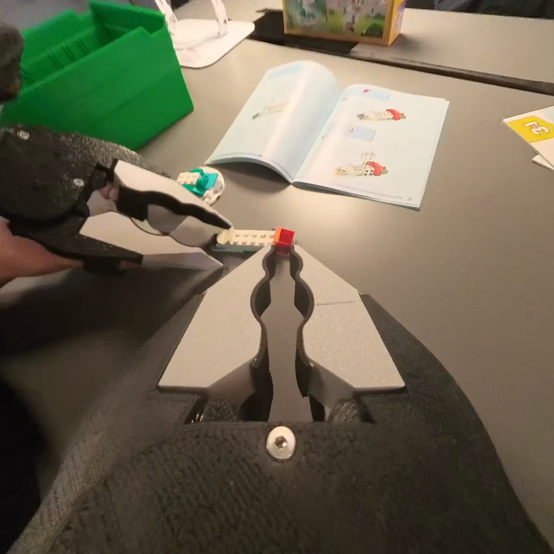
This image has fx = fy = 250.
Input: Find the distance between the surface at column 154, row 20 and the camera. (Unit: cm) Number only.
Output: 29.4
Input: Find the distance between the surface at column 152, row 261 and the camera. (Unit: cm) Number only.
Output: 19.1
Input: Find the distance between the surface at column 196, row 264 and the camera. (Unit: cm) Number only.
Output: 21.1
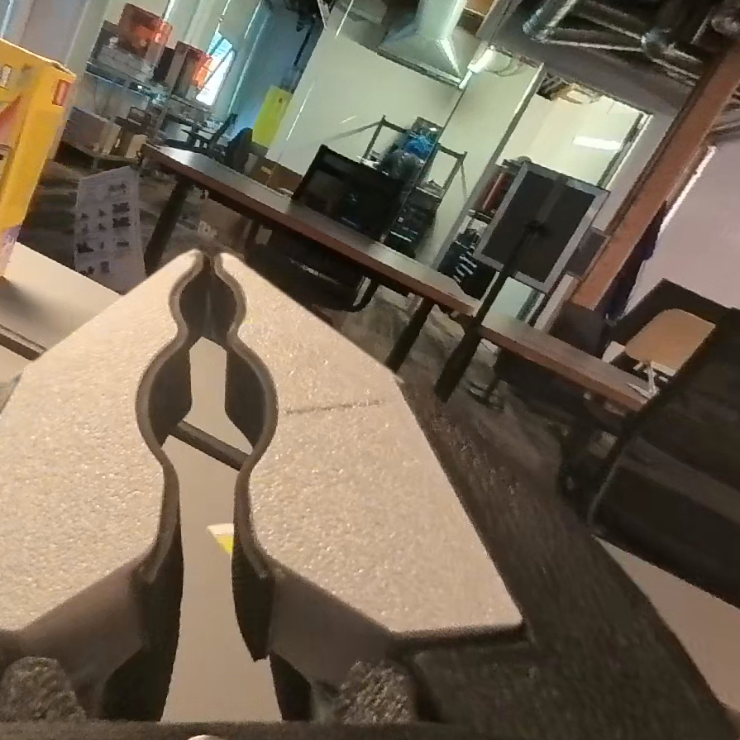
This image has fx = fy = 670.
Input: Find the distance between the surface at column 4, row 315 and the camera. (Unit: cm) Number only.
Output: 34.8
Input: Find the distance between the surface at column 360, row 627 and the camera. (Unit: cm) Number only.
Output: 6.9
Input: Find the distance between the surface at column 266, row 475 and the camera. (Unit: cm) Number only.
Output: 8.1
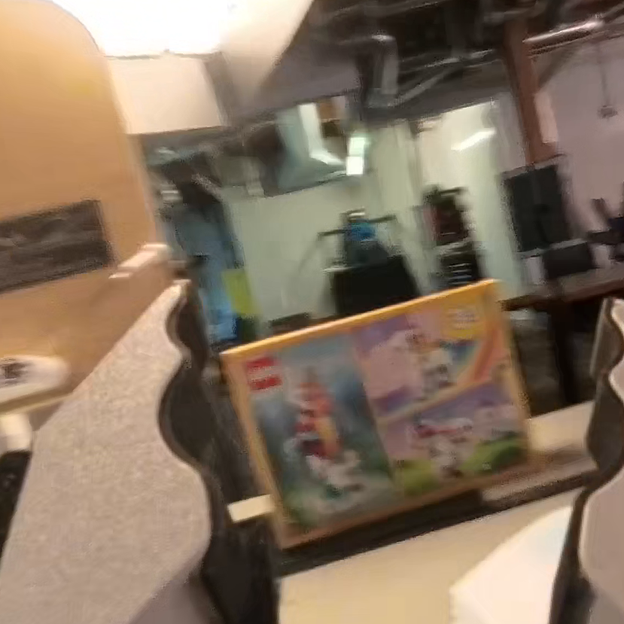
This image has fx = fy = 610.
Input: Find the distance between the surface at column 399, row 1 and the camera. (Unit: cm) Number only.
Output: 471.7
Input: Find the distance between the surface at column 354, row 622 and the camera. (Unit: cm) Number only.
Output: 29.6
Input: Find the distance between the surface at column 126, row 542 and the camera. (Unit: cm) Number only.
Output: 7.6
